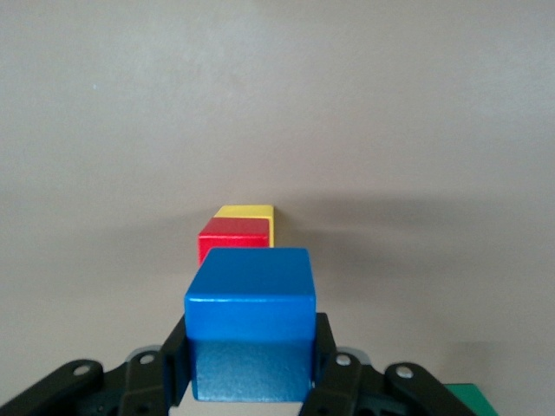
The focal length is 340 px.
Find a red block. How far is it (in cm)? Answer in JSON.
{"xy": [222, 231], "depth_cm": 23.7}
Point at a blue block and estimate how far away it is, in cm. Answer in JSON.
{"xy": [251, 296], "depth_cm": 12.5}
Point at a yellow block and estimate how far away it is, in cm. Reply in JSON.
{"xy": [230, 211], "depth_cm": 30.0}
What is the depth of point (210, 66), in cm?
29.8
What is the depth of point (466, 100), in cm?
30.3
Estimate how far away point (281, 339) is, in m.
0.13
